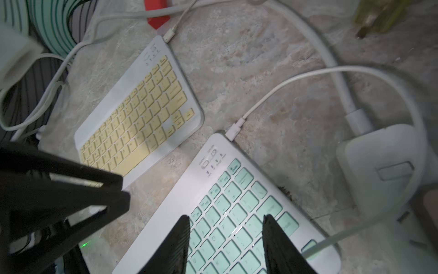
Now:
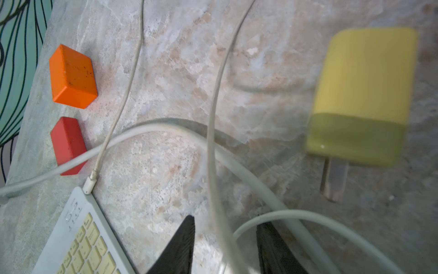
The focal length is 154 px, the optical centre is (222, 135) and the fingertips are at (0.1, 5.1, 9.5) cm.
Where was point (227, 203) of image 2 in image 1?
[279, 56]
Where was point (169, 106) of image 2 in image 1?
out of view
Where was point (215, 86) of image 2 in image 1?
out of view
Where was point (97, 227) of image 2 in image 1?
[171, 64]
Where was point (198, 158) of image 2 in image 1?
[266, 24]
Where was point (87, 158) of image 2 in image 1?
[174, 11]
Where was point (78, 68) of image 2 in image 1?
out of view
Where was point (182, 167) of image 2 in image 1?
[251, 30]
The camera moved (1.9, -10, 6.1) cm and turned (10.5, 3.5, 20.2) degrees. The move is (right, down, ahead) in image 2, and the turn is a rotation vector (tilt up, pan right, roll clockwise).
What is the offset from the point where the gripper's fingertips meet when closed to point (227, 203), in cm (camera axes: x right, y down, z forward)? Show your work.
Same point in image 1: (279, 56)
Lens distortion: small, but non-square pixels can throw off triangulation
Depth ≈ 10.5 cm
Right of the camera ≈ 0.3 cm
Down from the camera ≈ 4.3 cm
Offset = (right, down, depth) - fingertips = (0.3, 4.3, 10.5) - (0.1, 5.1, 9.5) = (0.2, -0.8, 1.0) cm
If I closed now, would that point be between the fingertips? maybe
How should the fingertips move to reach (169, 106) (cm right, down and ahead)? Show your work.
Same point in image 1: out of view, so can't triangulate
Depth ≈ 13.5 cm
Right of the camera ≈ -4.7 cm
Down from the camera ≈ -2.4 cm
Offset = (right, down, depth) - fingertips = (-4.7, -2.4, 13.5) - (0.1, 5.1, 9.5) = (-4.8, -7.5, 4.0) cm
If I closed now, would that point be between the fingertips? no
